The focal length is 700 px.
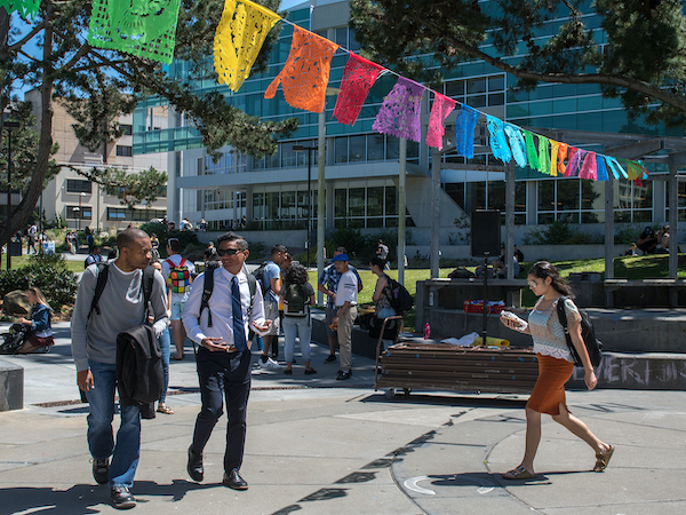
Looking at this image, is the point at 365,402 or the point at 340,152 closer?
the point at 365,402

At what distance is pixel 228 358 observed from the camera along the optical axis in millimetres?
4784

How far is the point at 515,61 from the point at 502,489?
114 ft

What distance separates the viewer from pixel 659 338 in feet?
34.4

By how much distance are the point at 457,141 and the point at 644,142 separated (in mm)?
6104

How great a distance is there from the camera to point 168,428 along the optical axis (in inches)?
261

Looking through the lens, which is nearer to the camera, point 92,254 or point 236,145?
point 92,254

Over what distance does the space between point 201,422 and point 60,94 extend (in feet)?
54.8

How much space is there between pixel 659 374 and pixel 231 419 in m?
6.69

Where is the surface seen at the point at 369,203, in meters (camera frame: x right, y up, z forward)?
(1.67, 3.37, 43.35)

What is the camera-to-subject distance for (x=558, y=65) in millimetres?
19663

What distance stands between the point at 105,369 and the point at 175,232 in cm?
4146

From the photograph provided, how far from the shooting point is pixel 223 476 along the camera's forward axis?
15.9 feet

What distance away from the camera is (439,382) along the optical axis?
26.7 ft

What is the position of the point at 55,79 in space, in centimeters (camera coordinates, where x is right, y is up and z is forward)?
(-639, 395, 1565)

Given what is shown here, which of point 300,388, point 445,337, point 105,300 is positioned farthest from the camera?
point 445,337

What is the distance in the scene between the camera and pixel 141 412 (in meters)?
4.56

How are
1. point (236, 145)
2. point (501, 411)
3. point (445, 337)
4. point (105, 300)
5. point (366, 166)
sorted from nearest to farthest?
point (105, 300), point (501, 411), point (445, 337), point (236, 145), point (366, 166)

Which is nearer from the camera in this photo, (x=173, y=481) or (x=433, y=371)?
(x=173, y=481)

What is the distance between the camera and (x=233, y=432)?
15.6 ft

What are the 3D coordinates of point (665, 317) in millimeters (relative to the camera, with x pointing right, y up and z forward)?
(5065, -941, 10875)

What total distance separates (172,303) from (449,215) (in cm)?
3138

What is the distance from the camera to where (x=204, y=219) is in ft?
181
